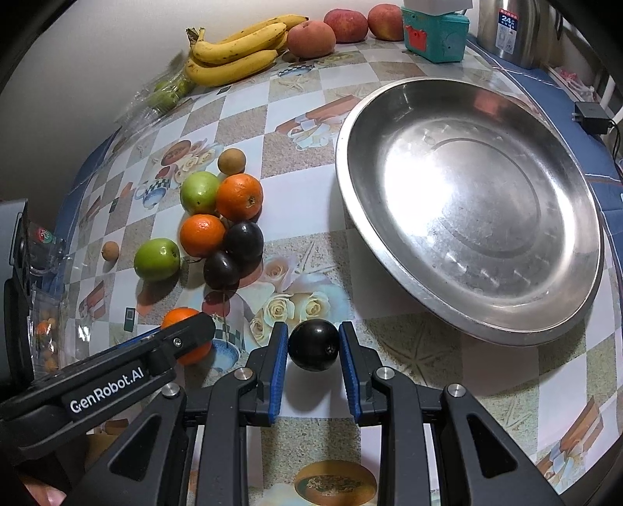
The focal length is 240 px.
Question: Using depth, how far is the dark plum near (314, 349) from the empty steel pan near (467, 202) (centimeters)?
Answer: About 15.0 cm apart.

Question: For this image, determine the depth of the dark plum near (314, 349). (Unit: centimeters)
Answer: It's about 11.0 cm away.

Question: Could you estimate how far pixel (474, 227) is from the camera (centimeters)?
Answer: 14.0 cm from the camera.

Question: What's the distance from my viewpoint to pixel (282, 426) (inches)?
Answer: I'd estimate 5.2 in.

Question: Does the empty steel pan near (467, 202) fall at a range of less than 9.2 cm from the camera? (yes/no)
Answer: No

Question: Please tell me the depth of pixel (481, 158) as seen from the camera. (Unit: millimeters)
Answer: Around 152 mm.

